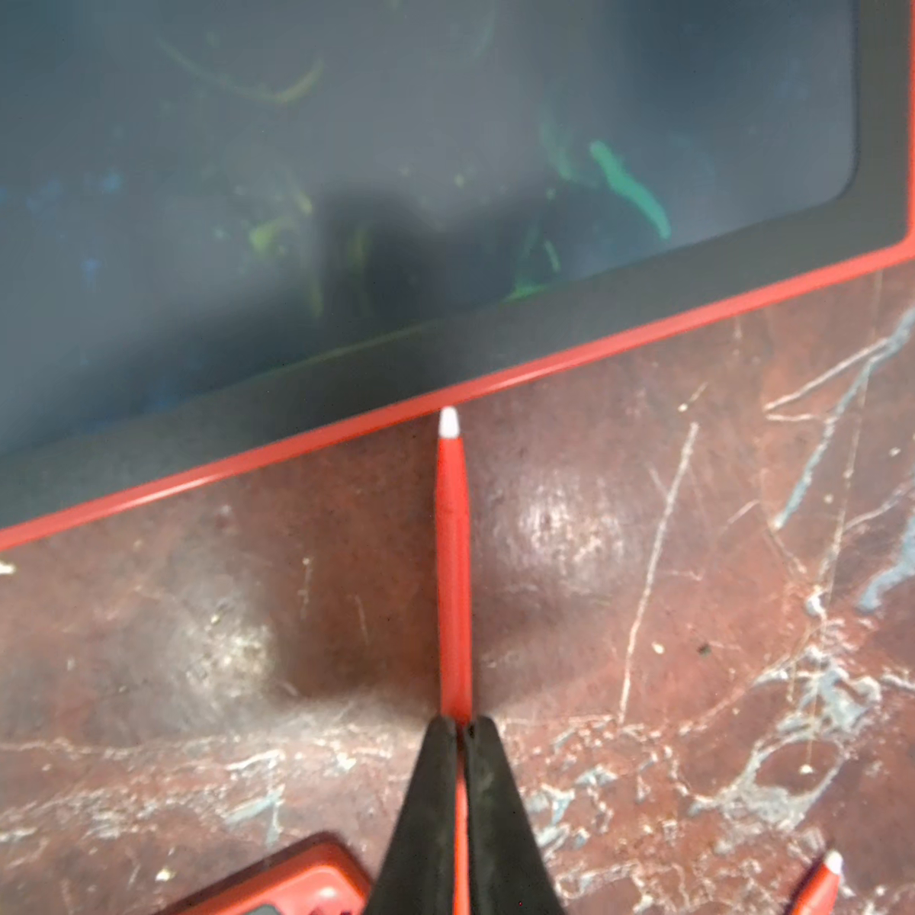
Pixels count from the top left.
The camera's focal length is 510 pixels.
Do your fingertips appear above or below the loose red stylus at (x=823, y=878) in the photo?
Above
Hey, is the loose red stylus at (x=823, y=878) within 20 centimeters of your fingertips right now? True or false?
True
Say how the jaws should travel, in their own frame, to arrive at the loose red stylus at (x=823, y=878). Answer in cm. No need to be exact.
9 centimeters to the right, 6 centimeters down, 1 centimeter forward
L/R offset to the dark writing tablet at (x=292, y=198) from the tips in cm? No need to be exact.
2 centimeters to the left
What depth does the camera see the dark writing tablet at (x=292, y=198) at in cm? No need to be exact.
7 centimeters
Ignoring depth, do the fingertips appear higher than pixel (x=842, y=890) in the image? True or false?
True
